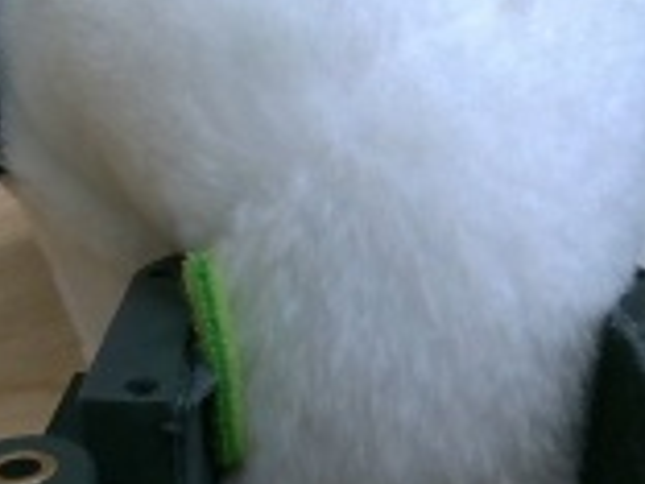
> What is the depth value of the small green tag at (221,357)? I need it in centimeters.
The camera is 8.5 cm from the small green tag at (221,357).
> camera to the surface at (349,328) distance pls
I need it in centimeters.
8.2 cm or so.
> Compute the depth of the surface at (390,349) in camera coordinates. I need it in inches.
Maybe 3.2 in.
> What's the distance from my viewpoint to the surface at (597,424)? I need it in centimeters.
Estimated at 8.4 cm.
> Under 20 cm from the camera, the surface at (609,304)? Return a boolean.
True
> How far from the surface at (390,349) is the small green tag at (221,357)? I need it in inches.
It comes to 0.6 in.
